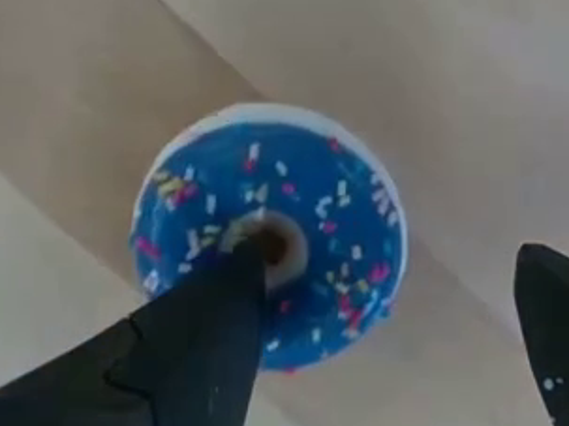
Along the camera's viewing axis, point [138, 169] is 0.124m out.
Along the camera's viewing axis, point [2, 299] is 0.134m out.
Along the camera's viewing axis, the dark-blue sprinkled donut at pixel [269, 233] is 0.104m out.
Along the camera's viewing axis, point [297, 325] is 0.108m out.
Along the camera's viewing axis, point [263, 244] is 0.104m out.
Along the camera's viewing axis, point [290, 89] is 0.116m out.
